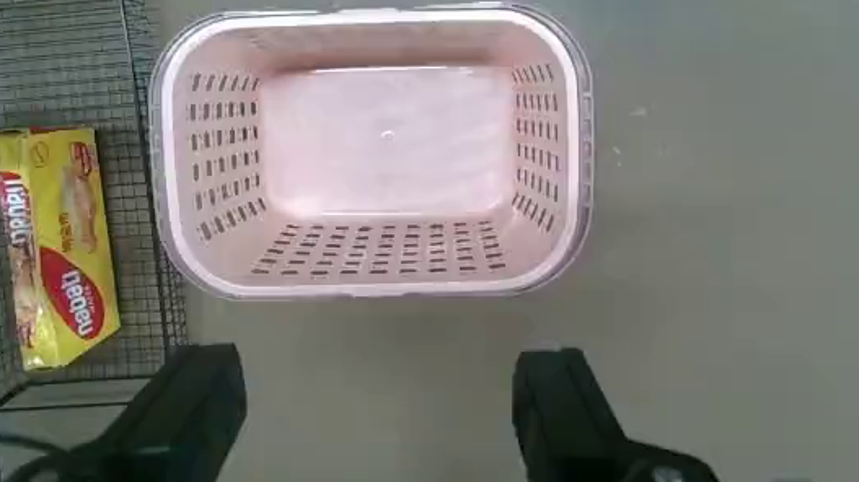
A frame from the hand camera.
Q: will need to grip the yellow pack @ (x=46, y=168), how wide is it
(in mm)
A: 89
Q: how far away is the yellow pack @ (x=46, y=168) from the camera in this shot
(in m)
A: 0.527
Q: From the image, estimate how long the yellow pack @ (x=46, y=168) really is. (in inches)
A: 7.9
